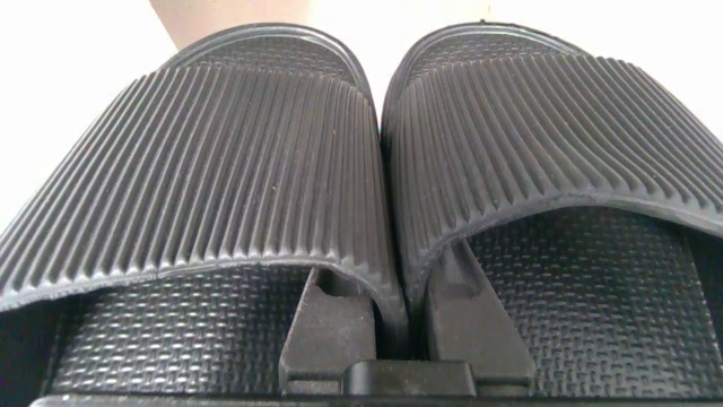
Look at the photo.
- What's the range from the camera to the surface at (17, 145)? [millimeters] Answer in JSON.
- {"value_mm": 283}
- Report the depth value at the surface at (17, 148). [millimeters] Answer in JSON.
- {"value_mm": 286}
- Compute the norm of the vector from the surface at (17, 145) to the surface at (17, 148). [millimeters] Answer in JSON.
- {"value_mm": 5}
